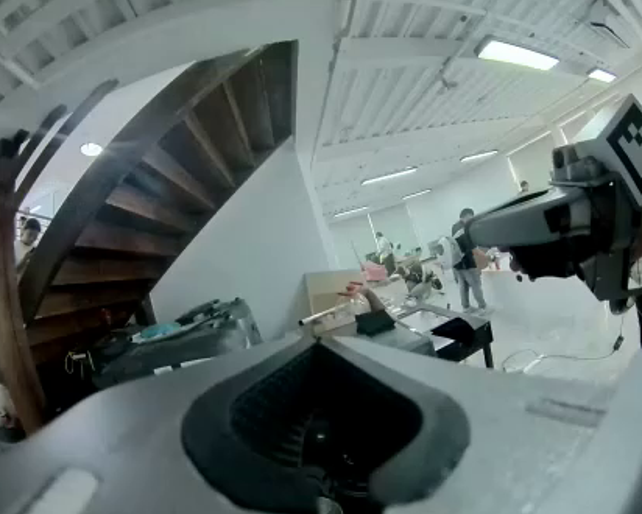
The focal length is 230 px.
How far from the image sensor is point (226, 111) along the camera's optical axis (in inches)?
45.90

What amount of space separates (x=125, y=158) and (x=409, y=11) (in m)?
1.874

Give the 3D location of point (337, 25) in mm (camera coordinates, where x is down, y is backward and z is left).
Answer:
(-1173, -854, -97)

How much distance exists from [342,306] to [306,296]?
0.621 meters

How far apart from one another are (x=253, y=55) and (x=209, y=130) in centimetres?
58.4

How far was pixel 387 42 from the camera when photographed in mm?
1176

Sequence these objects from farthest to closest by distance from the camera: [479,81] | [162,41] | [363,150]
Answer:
[363,150], [479,81], [162,41]

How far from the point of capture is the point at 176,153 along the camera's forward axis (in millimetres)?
1181

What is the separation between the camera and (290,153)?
2.204m

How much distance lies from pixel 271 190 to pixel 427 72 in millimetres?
1906

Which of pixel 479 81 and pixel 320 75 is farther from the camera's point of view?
pixel 479 81

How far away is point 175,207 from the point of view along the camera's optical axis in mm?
1622

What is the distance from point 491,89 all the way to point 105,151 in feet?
12.557

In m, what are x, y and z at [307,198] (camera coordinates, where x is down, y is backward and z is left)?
(-0.572, -2.240, 0.129)

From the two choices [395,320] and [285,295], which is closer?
[395,320]

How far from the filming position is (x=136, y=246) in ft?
4.449

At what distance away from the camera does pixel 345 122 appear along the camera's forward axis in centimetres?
236.6

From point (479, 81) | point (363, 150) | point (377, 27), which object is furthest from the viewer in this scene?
point (363, 150)

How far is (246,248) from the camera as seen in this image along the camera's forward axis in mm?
2118

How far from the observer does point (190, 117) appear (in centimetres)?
99.7

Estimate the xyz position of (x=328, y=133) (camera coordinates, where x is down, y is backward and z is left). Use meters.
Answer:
(-1.460, -2.521, -0.092)

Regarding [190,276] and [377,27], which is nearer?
[377,27]

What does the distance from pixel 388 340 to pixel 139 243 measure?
165.8 centimetres
